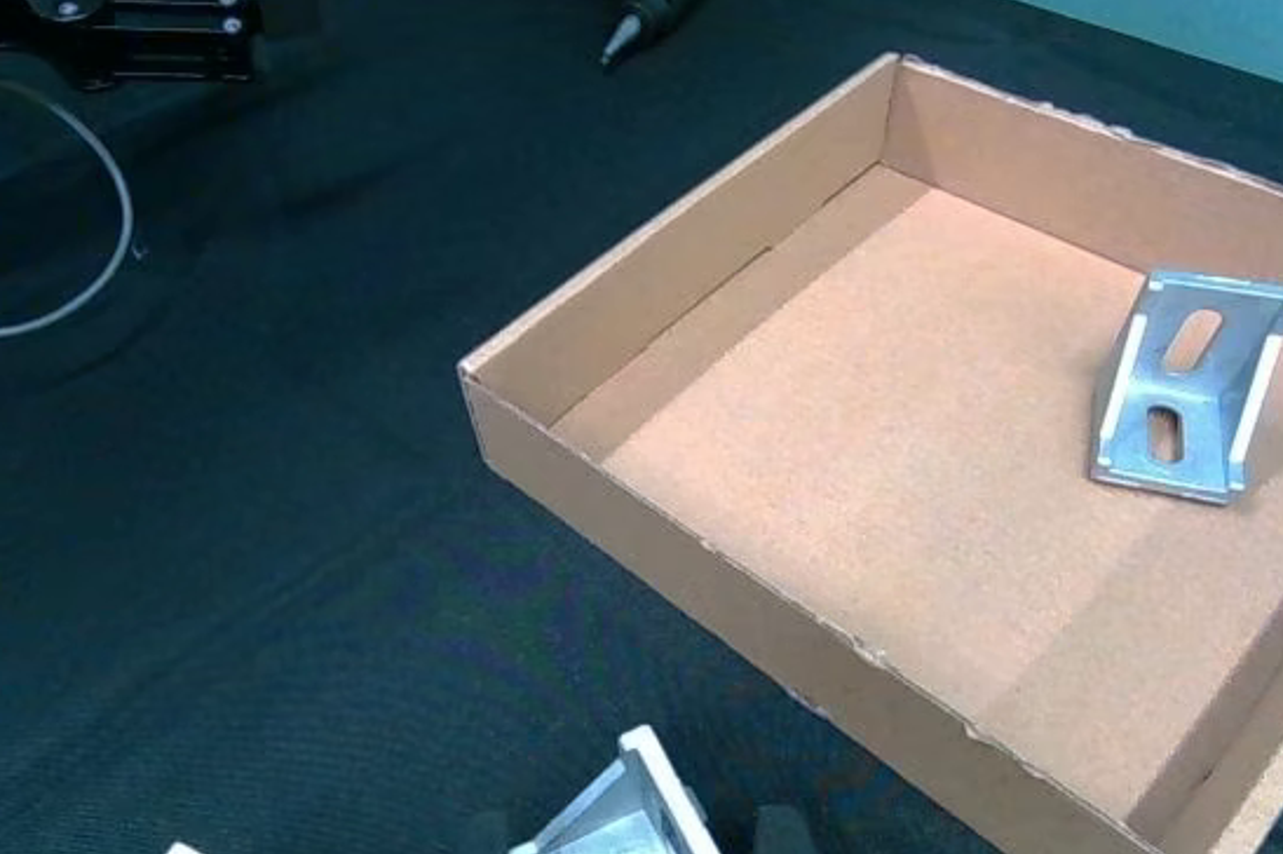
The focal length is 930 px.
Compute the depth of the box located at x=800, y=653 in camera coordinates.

20.8 cm

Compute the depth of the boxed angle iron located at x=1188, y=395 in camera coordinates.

25.6 cm

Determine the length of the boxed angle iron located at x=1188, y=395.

5.6 cm

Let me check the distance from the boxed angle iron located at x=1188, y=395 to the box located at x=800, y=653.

14.7 cm

